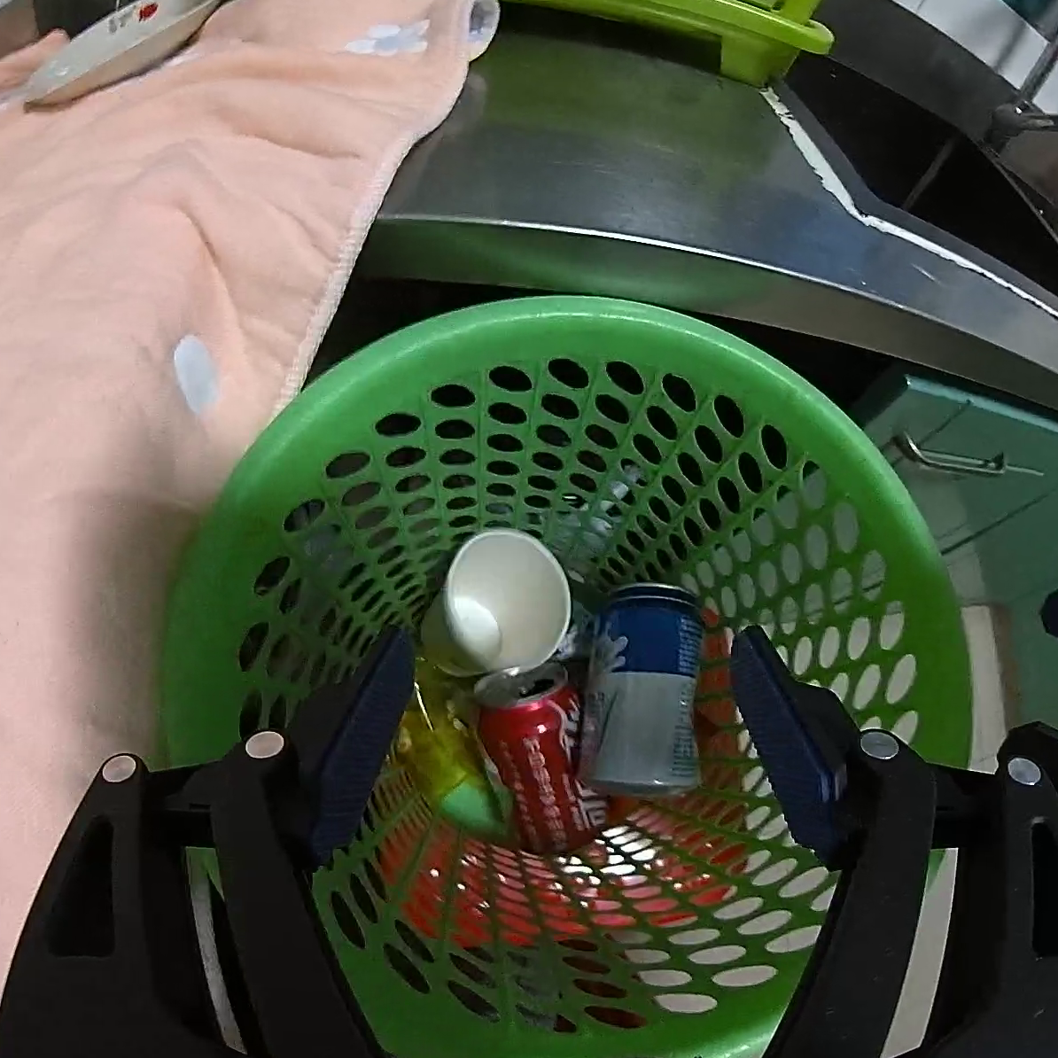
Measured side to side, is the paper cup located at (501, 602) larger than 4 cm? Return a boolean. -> True
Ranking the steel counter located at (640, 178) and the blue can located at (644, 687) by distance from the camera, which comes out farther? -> The blue can.
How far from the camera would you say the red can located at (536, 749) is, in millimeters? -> 262 mm.
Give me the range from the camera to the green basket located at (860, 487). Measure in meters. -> 0.198 m.
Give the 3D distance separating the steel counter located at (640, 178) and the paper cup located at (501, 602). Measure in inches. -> 8.6 in.
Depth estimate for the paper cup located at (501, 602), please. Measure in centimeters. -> 28.7 cm.
